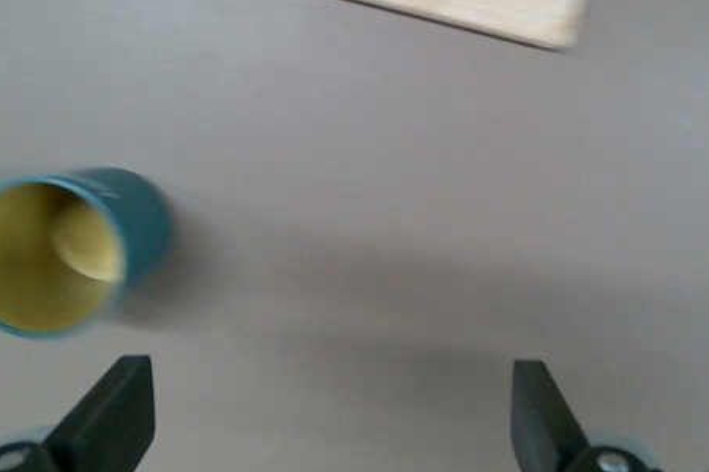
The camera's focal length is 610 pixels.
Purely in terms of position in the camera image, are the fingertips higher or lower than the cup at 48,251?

lower

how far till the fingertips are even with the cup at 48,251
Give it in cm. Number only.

21.1

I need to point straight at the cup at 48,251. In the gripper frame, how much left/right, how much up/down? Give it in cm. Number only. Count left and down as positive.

19.2, 2.7

